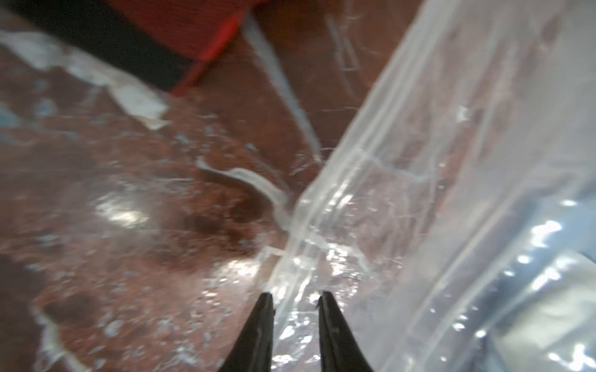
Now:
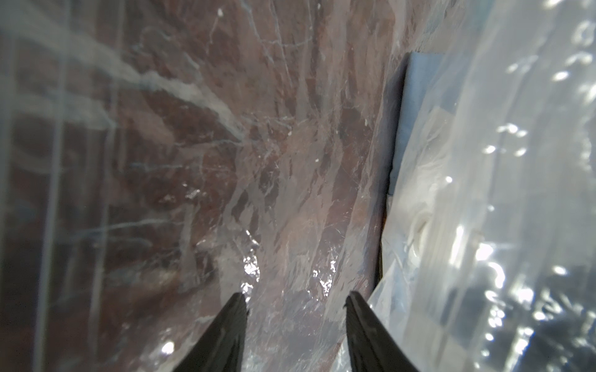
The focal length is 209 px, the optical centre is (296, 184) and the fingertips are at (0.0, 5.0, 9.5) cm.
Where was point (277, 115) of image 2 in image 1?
[393, 257]
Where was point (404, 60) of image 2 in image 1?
[525, 203]
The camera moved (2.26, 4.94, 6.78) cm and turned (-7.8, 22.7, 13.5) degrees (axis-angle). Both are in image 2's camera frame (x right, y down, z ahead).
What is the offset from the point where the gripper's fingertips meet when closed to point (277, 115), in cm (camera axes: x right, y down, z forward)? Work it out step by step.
Same point in image 1: (393, 257)
Lens distortion: small, but non-square pixels can throw off triangulation
Depth ≈ 10.5 cm
Right of the camera ≈ -1.0 cm
Down from the camera ≈ -3.2 cm
Offset = (right, down, depth) - fingertips = (-1.0, -3.2, 10.5) - (0.0, 5.0, 9.5) = (-1.0, -8.2, 1.0) cm
Would closing now pinch that exact spot? no
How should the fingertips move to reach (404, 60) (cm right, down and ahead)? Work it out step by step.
Same point in image 1: (525, 203)
Lens distortion: small, but non-square pixels can throw off triangulation
Depth ≈ 19.4 cm
Right of the camera ≈ 10.1 cm
Down from the camera ≈ -10.8 cm
Offset = (right, down, depth) - fingertips = (10.1, -10.8, 19.4) - (0.0, 5.0, 9.5) = (10.1, -15.8, 9.9) cm
Would closing now pinch that exact spot? no
